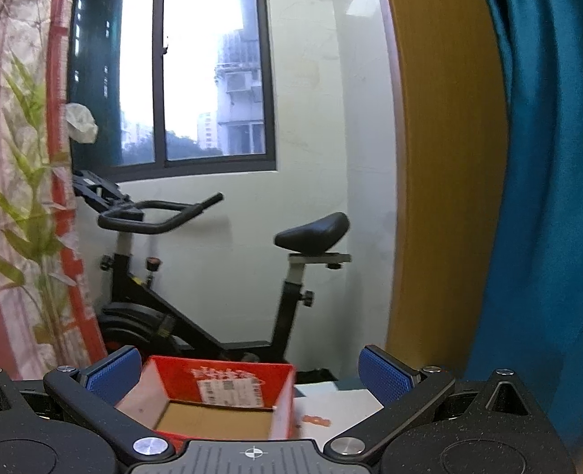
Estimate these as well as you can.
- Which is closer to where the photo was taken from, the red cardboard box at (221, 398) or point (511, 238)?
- point (511, 238)
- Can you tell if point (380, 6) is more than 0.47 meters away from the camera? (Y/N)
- Y
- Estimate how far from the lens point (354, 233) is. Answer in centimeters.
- 125.6 centimeters
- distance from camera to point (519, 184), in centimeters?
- 47.5 centimeters
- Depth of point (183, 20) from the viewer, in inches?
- 51.3 inches
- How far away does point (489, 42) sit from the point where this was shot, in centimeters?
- 66.2 centimeters
